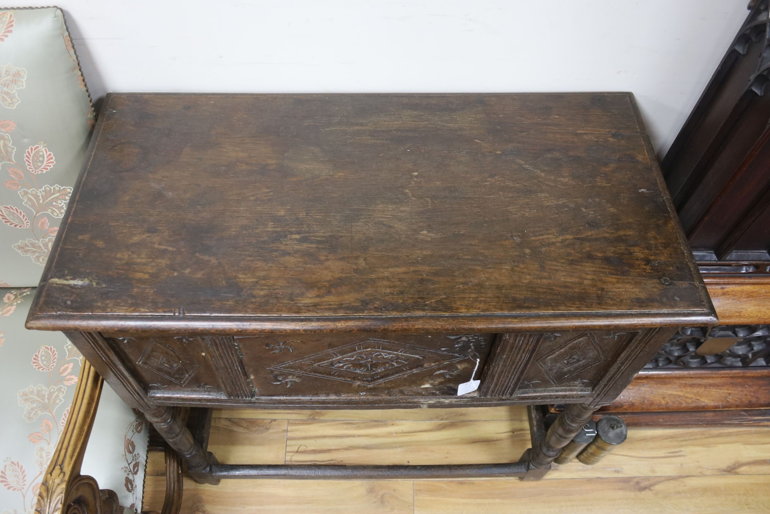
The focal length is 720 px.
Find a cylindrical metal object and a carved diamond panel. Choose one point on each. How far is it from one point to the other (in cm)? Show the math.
Cylindrical metal object: at (604, 439), depth ≈ 146.7 cm
Carved diamond panel: at (367, 362), depth ≈ 116.2 cm
Offset across the image ≈ 51.2 cm
Depth offset = 146.7 − 116.2 = 30.5 cm
Distance = √(offset across the image² + depth offset²) = √(51.2² + 30.5²) = 59.6 cm
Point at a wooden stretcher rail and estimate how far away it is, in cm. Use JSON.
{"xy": [368, 472], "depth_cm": 151.0}
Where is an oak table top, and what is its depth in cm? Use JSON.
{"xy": [369, 259], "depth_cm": 108.3}
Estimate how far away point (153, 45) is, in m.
1.222
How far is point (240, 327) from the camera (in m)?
1.024
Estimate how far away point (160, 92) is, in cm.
127.4
